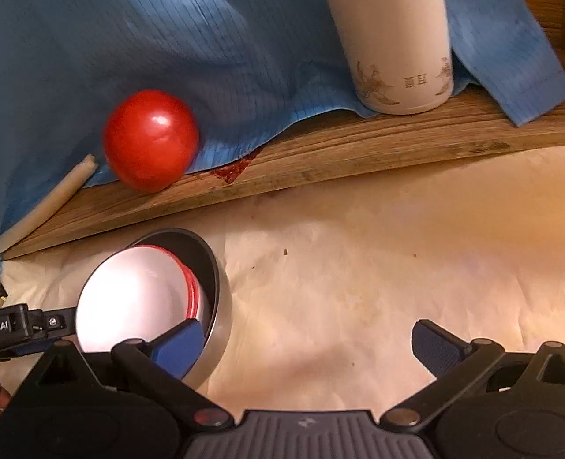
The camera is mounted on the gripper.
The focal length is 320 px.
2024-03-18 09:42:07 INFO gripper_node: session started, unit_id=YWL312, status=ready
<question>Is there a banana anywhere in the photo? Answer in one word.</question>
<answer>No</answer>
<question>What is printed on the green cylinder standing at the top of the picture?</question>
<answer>The cylinder is whitish, not green, and it has small brown plant-like designs and some characters near its base.</answer>
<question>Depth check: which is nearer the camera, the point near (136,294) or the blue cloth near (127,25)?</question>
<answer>The blue cloth.</answer>
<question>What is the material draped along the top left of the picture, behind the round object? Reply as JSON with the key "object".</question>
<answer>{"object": "blue cloth"}</answer>
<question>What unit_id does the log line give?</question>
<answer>YWL312</answer>
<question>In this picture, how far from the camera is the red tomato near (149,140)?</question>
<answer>Approximately 195 millimetres.</answer>
